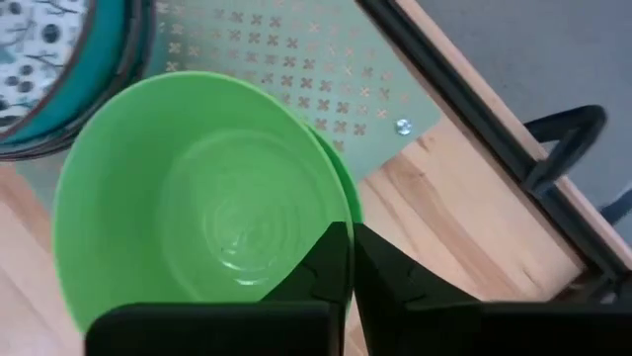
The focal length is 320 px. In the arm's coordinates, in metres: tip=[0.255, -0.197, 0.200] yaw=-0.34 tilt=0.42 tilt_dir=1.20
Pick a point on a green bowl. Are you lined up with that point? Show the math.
Green bowl: pixel (197, 202)
Spot straight below the gripper: (323, 214)
Error right in the picture ≈ -0.063 m
Error up in the picture ≈ 0.012 m
Picture right, in the arm's axes = (cos(yaw), sin(yaw)) = (cos(-0.34), sin(-0.34)) = (0.943, -0.333)
Picture up, in the arm's axes = (-sin(yaw), cos(yaw)) = (0.333, 0.943)
Move = error right × picture right + error up × picture up = -0.063 × (0.943, -0.333) + 0.012 × (0.333, 0.943) = (-0.055, 0.032) m
New position = tip + move = (0.255, -0.197) + (-0.055, 0.032) = (0.200, -0.165) m
Distance to move = √((-0.055)² + 0.032²) = 0.064 m
Lined up (within 0.02 m)? 0.064 ≥ 0.02, so no
